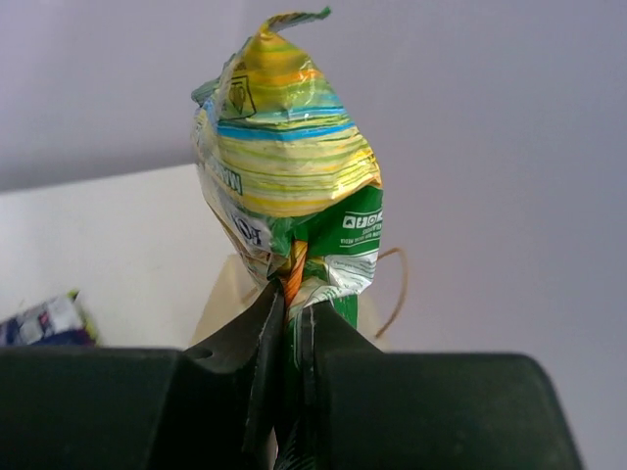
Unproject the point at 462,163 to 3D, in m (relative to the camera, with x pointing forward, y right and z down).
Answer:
(0.485, 0.189, -0.099)

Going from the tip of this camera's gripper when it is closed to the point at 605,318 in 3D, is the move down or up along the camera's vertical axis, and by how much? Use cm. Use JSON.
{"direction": "down", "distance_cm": 6.4}

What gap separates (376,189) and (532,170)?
38.1 cm

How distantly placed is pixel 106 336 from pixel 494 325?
57.3 centimetres

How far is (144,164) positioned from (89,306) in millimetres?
395

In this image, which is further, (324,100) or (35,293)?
(35,293)

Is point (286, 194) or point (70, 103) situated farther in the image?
point (70, 103)

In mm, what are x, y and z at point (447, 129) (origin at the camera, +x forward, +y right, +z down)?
(491, 171, -143)

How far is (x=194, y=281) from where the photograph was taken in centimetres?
70.7

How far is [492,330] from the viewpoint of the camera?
0.509 m

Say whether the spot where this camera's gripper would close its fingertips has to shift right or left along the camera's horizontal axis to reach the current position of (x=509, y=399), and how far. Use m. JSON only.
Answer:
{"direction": "right", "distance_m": 0.022}

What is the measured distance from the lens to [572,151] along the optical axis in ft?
1.282

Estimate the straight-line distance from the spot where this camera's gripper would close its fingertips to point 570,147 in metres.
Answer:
0.381

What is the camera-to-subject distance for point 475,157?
469 millimetres

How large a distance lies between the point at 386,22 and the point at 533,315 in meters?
0.430

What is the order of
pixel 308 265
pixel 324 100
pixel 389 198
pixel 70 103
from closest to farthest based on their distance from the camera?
pixel 324 100 → pixel 308 265 → pixel 389 198 → pixel 70 103

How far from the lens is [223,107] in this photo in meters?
0.097

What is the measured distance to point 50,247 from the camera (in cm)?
66.8

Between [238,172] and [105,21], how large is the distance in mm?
721

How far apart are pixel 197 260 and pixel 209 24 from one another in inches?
18.07

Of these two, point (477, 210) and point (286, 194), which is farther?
point (477, 210)

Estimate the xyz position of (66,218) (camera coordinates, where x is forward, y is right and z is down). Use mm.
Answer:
(716, -467, -41)

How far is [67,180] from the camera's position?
0.810m

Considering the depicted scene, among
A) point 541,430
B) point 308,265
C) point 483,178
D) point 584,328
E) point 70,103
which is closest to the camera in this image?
point 541,430

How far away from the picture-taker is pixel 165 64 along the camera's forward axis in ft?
2.450

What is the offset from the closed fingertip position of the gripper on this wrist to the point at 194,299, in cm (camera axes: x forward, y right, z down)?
(53.4, -20.7, 8.8)

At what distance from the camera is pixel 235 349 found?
7.8 centimetres
